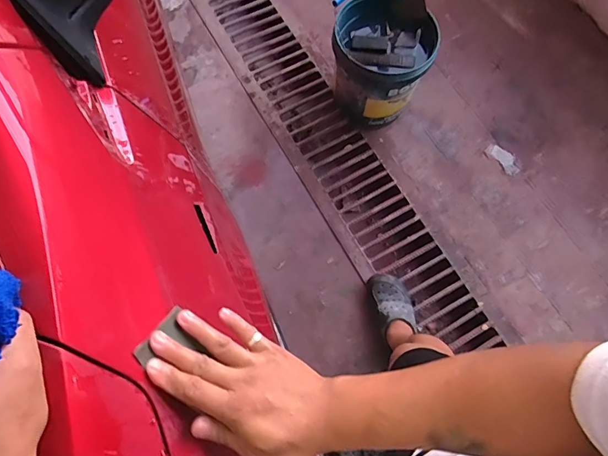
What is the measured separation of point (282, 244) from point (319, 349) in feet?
1.14

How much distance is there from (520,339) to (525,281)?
0.642 feet

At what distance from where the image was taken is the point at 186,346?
40.2cm

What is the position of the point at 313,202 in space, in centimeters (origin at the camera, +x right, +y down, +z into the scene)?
(3.3, -8.7, 145.1)

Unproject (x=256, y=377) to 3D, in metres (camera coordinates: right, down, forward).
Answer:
(-0.044, 0.140, 0.395)

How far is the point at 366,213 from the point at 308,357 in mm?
551

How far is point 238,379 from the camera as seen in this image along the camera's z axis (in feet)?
1.28

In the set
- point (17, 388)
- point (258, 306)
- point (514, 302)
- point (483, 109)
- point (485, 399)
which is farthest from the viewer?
point (483, 109)

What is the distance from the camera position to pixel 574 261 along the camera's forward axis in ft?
4.67

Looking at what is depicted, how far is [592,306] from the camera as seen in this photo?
1.37 metres

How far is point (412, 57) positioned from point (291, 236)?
2.289ft

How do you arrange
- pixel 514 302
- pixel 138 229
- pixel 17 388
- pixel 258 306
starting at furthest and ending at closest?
1. pixel 514 302
2. pixel 258 306
3. pixel 138 229
4. pixel 17 388

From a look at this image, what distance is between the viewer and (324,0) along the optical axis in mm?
1817

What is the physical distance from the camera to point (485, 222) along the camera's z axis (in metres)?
1.45

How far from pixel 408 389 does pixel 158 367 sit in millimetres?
223

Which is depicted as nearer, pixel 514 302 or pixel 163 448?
pixel 163 448

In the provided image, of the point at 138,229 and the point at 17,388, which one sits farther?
the point at 138,229

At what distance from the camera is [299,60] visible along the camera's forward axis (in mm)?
1720

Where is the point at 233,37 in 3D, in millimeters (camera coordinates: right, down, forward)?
(-318, -868, 1952)

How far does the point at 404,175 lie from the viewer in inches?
58.48

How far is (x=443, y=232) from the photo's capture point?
55.78 inches

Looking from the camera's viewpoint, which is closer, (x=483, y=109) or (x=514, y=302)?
(x=514, y=302)

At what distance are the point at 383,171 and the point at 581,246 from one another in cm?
72.0
